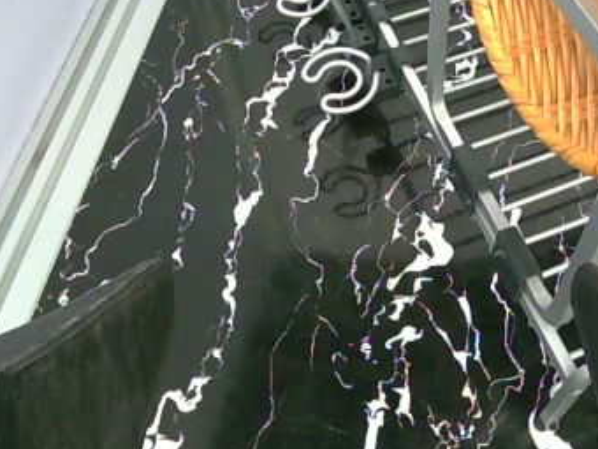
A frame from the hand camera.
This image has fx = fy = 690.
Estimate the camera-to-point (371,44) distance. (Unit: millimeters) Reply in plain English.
444 mm from the camera.
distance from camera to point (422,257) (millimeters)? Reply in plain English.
I'd estimate 431 mm.
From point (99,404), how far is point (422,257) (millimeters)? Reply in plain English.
Just about 336 mm.
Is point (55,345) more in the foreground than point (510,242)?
Yes
